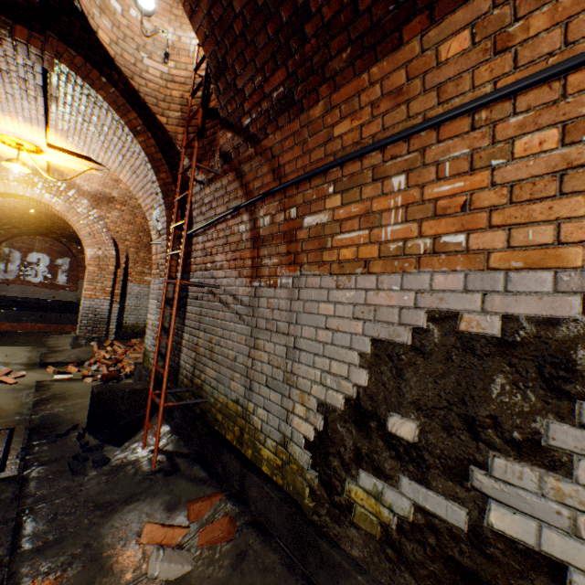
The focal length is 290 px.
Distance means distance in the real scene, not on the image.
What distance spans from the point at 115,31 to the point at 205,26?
1767 millimetres

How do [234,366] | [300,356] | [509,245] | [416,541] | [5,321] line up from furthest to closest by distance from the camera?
[5,321]
[234,366]
[300,356]
[416,541]
[509,245]

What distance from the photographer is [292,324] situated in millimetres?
2268

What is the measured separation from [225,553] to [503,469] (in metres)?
1.82

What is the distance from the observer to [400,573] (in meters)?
1.43

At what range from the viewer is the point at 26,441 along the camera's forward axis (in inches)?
146

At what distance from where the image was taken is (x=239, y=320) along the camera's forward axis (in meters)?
2.89

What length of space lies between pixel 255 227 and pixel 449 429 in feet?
7.20

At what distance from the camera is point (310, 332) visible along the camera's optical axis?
2.10 m

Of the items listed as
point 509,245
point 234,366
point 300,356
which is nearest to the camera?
point 509,245

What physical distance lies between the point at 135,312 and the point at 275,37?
9.27 m

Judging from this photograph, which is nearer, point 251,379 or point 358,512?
point 358,512

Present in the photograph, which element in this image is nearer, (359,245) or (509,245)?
(509,245)

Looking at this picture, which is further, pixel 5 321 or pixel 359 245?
pixel 5 321

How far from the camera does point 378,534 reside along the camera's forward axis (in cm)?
152

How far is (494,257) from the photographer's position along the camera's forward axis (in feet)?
4.14

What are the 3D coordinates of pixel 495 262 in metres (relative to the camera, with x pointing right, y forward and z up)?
(0.88, 1.26, 0.13)

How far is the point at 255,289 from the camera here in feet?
8.92

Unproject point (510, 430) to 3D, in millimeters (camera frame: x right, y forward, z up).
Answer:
(866, 1162, -550)

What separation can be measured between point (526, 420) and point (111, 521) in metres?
2.96

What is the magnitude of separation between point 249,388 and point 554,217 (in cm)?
236

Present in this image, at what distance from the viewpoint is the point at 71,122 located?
5.00 m

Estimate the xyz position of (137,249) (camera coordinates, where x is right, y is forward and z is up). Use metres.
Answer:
(-4.95, 9.35, 1.36)
